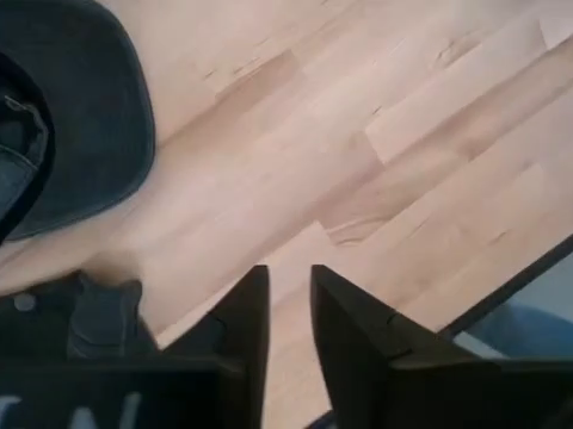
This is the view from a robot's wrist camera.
Out of the point at (543, 286) and the inside-out dark cap near (4, 119), which one is the farther away? I'd go with the point at (543, 286).
Depth of the point at (269, 113) from the viewer in m? About 0.332m.
between the point at (263, 136) and the point at (56, 19) which is further from camera the point at (263, 136)
Give me the direct distance from the inside-out dark cap near (4, 119) to the point at (357, 156). [m] Straight line: 0.288m.
Report the depth value at the point at (168, 222). [m] The point at (168, 222) sits about 0.332m away.
What's the distance to the point at (357, 156) from the camera position in m? Approximately 0.363m.
